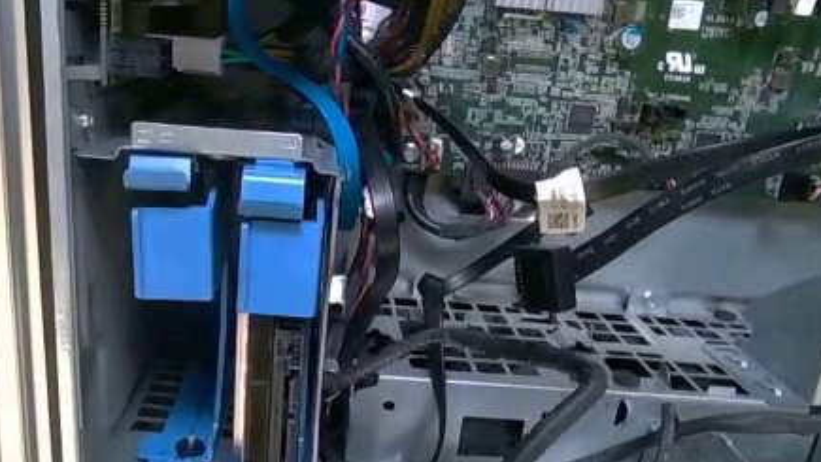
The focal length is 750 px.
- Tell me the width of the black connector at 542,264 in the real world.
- The black connector at 542,264: about 1.2 centimeters.
